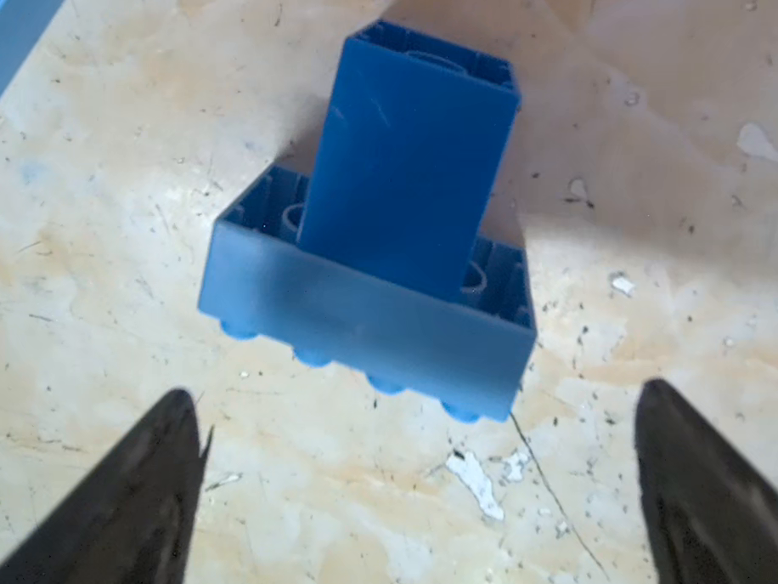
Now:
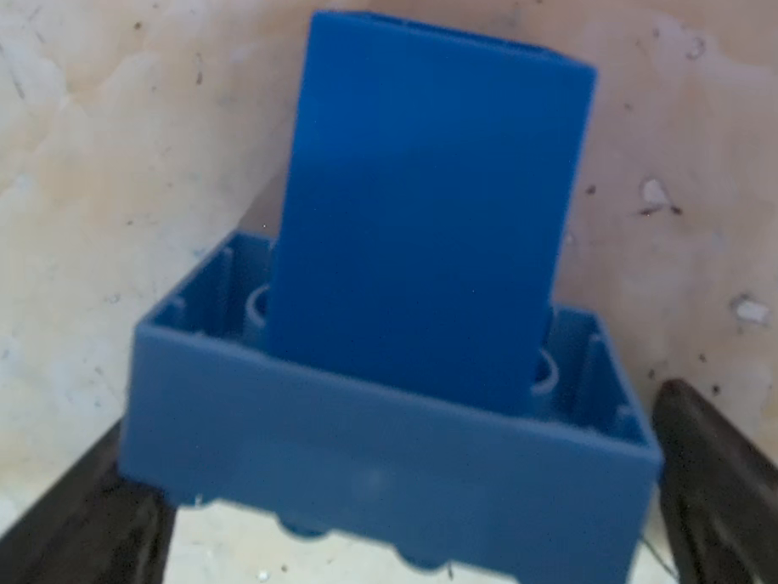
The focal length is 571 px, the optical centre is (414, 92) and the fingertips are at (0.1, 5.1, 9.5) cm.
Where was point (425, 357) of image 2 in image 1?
[397, 255]
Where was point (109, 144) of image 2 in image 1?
[200, 51]
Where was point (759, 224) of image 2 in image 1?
[644, 229]
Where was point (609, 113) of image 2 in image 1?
[560, 127]
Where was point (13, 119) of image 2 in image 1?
[132, 13]
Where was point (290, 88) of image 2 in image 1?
[341, 47]
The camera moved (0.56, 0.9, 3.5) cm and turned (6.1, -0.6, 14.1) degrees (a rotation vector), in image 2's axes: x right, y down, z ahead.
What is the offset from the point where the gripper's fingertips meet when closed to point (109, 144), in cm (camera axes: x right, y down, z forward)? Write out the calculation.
In image 1: (200, 51)
Lens distortion: small
With the camera's turn undone = (200, 51) rotated by (-6.1, 0.6, -14.1) degrees = (210, 164)
Shift in x = 210 - 109 = 101 px
Pixels from centre = 210 - 414 = -204 px
Depth = (focal length * move right - pixels from centre * move ahead) / shift = (571 * 0.56 - (-204) * 3.5) / 101 = (319.76 - (-714)) / 101 = 1033.76 / 101 = 10.2 cm
Right of the camera = (x - centre x) * depth / focal length = (109 - 414) * 10.2 / 571 = -5.4 cm
Down from the camera = (y - centre y) * depth / focal length = (144 - 92) * 10.2 / 571 = 0.9 cm
From the fingertips = (right, down, depth) - fingertips = (-5.4, 0.9, 10.2) - (0.1, 5.1, 9.5) = (-5.5, -4.2, 0.7) cm
Between the fingers? no
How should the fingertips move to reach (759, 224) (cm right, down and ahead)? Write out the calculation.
In image 1: (644, 229)
Lens distortion: small
With the camera's turn undone = (644, 229) rotated by (-6.1, 0.6, -14.1) degrees = (692, 232)
Shift in x = 692 - 759 = -67 px
Pixels from centre = 692 - 414 = 278 px
Depth = (focal length * move right - pixels from centre * move ahead) / shift = (571 * 0.56 - 278 * 3.5) / (-67) = (319.76 - 973) / (-67) = -653.24 / (-67) = 9.7 cm
Right of the camera: about 5.9 cm
Down from the camera: about 2.1 cm
From the fingertips = (right, down, depth) - fingertips = (5.9, 2.1, 9.7) - (0.1, 5.1, 9.5) = (5.8, -3.0, 0.2) cm
Between the fingers? no
